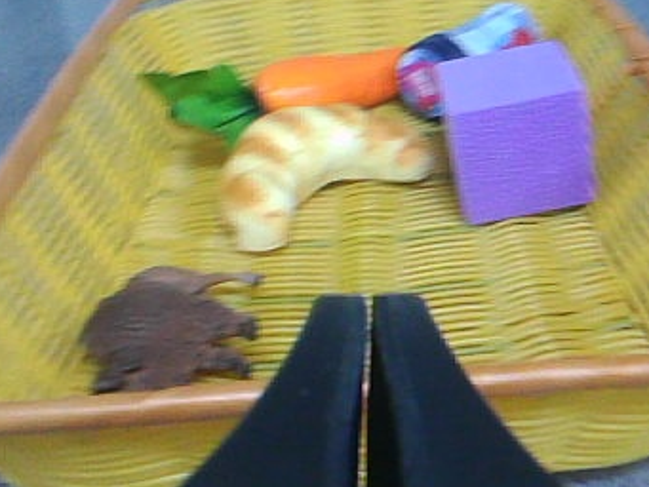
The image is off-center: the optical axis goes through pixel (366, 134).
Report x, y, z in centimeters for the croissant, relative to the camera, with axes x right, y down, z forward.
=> (-3.0, 0.6, 44.6)
